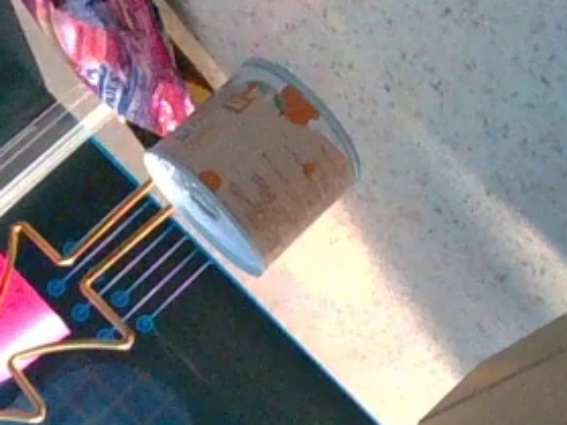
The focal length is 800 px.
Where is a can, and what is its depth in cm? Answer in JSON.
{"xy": [261, 161], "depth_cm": 32.6}
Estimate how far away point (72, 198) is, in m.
0.849
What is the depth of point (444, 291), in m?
0.386
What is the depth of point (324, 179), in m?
0.342
